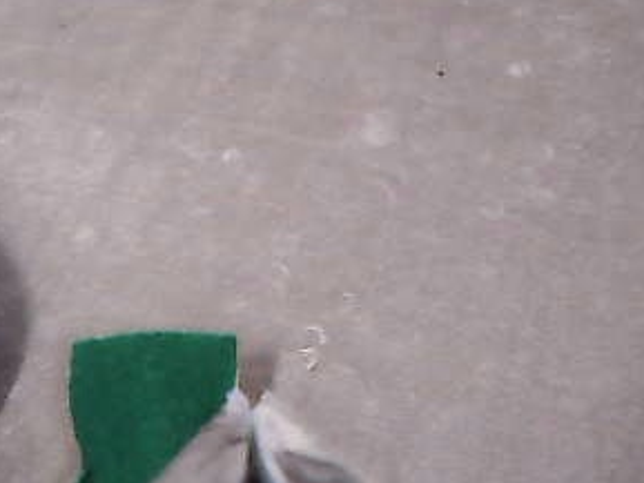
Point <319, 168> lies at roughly 500mm from the camera.
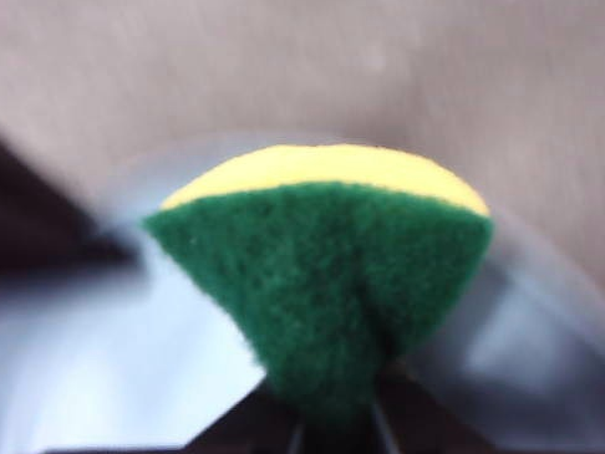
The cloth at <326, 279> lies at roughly 87mm from the camera.
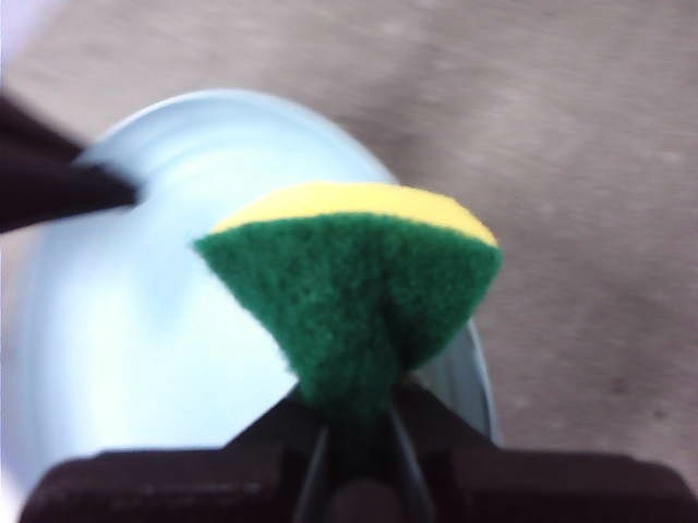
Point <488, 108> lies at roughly 380mm from the camera.
